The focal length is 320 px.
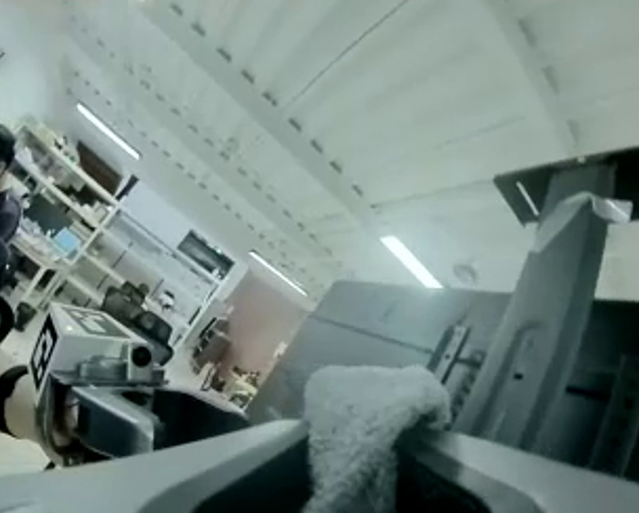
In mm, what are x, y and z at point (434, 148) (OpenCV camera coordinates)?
(688, -664, 1798)

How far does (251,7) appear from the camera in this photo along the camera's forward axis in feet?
5.40

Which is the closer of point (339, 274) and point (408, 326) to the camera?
point (408, 326)

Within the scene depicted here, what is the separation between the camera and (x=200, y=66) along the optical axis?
2113mm

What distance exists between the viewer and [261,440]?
83mm

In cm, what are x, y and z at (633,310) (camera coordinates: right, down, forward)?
(33.9, 5.8, 24.8)

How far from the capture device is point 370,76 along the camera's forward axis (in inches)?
64.53

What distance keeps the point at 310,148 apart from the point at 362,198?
0.64m

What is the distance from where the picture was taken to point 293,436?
87mm

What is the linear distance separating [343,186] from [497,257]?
4.571 ft

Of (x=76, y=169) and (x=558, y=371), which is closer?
(x=558, y=371)

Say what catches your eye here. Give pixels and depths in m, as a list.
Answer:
- grey cloth [354, 450]: 0.080 m

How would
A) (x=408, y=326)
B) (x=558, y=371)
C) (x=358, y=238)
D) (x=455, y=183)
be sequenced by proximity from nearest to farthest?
(x=558, y=371) < (x=408, y=326) < (x=455, y=183) < (x=358, y=238)

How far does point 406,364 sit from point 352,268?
394.6 centimetres

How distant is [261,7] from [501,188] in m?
1.94

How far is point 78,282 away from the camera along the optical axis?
4.20 metres

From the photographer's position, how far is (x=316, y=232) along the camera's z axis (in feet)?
13.31

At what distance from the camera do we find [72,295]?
14.202 ft
